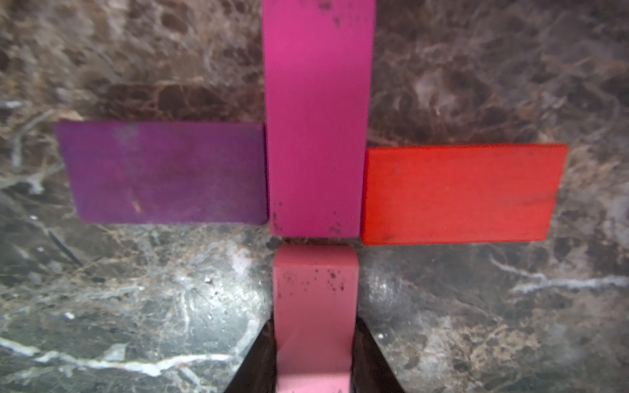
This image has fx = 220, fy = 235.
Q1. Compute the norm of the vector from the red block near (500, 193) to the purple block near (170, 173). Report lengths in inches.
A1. Straight line: 3.9 in.

